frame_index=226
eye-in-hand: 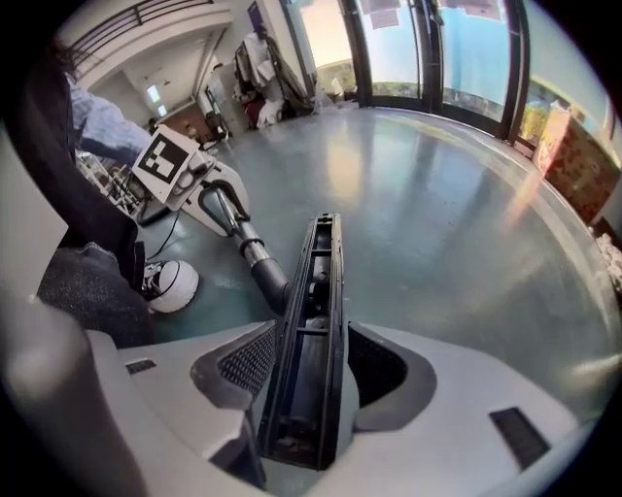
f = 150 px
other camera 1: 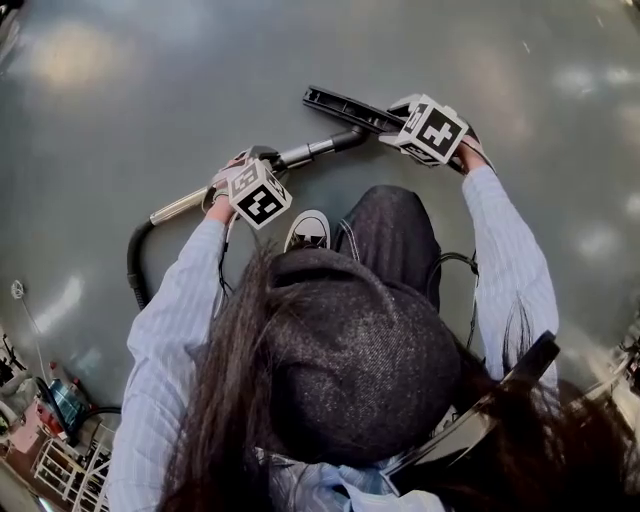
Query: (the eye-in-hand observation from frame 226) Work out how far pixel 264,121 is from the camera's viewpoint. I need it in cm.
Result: 162.7
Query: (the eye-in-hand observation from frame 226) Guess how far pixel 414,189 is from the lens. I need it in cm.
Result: 27.4
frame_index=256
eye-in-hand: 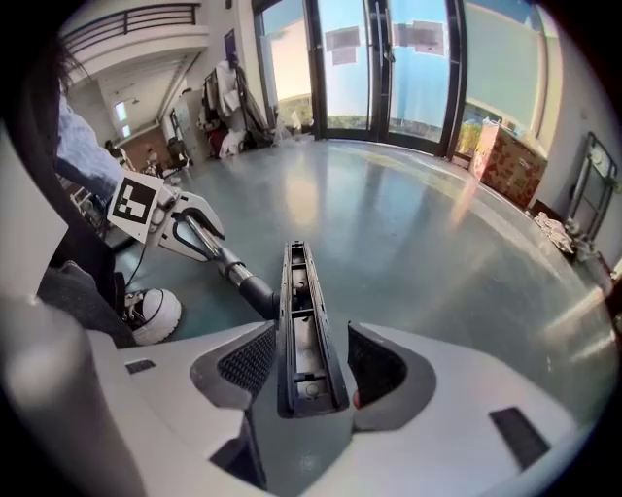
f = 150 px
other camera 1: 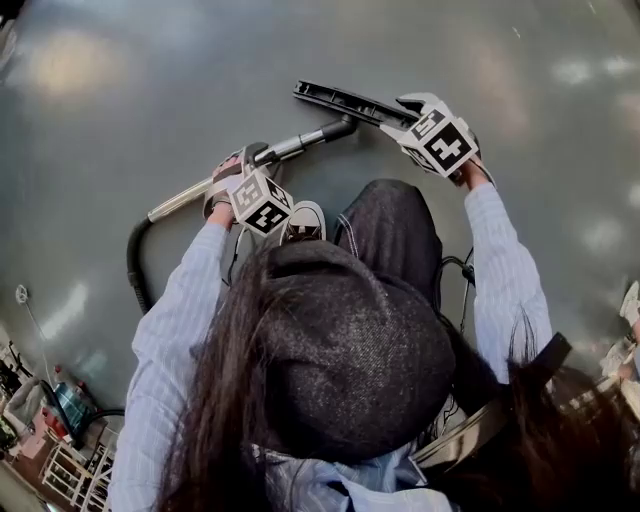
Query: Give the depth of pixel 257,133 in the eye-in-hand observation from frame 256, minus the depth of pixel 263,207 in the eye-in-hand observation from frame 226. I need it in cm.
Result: 133.0
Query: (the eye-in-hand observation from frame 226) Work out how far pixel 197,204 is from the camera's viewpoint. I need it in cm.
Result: 20.0
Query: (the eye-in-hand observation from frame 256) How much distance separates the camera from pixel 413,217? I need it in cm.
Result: 36.6
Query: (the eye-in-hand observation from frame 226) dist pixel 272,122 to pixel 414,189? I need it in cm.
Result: 226.8
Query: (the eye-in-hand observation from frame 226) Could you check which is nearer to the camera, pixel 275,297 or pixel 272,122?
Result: pixel 275,297
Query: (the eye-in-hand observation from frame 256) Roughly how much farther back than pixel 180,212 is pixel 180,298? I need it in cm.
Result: 4.6
